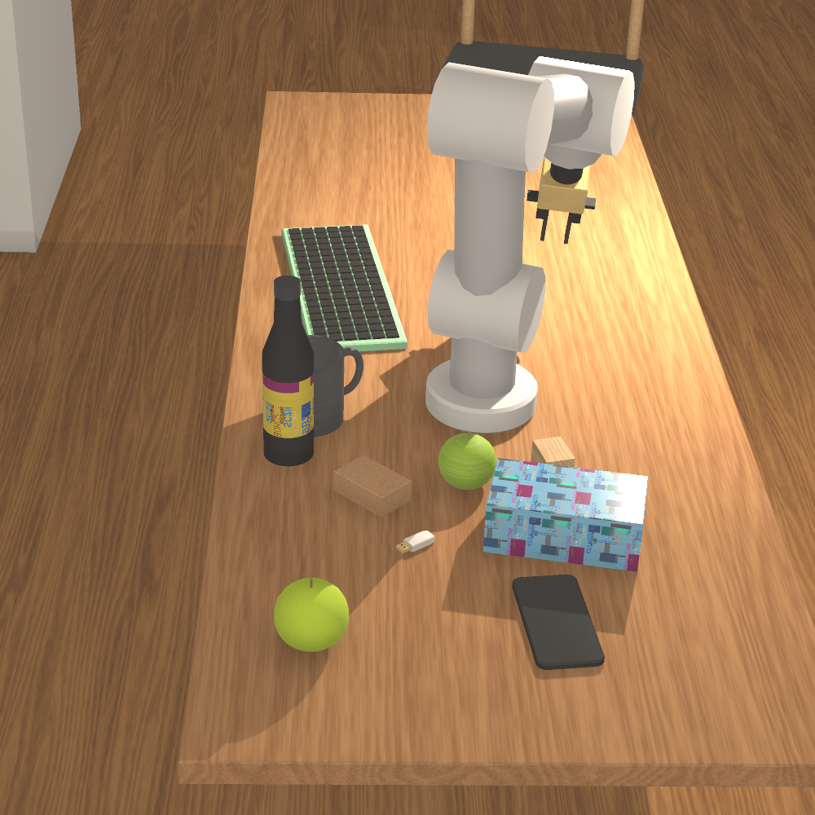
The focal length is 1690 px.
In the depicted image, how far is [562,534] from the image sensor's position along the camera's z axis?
1835 millimetres

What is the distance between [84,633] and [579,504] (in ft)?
3.945

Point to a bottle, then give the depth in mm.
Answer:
(288, 381), 1938 mm

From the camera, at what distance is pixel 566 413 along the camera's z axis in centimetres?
212.0

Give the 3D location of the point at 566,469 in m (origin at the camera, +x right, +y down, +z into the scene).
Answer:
(0.178, 0.070, 1.896)

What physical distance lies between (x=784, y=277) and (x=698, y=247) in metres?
0.231

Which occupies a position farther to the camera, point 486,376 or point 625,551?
point 486,376

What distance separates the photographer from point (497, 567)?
1.844 m

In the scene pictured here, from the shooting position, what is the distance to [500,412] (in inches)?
81.00

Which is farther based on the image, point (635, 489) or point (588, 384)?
point (588, 384)

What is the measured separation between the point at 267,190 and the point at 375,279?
0.370m

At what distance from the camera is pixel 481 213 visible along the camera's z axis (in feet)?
6.337

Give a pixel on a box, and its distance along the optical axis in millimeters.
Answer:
(372, 486), 1921 millimeters

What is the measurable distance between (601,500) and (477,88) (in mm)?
472

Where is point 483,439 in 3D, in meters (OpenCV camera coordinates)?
(0.088, 0.037, 1.955)

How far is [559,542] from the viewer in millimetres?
1842

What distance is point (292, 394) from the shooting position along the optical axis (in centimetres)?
194.9

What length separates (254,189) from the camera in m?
2.662

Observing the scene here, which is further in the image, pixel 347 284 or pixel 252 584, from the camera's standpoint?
pixel 347 284
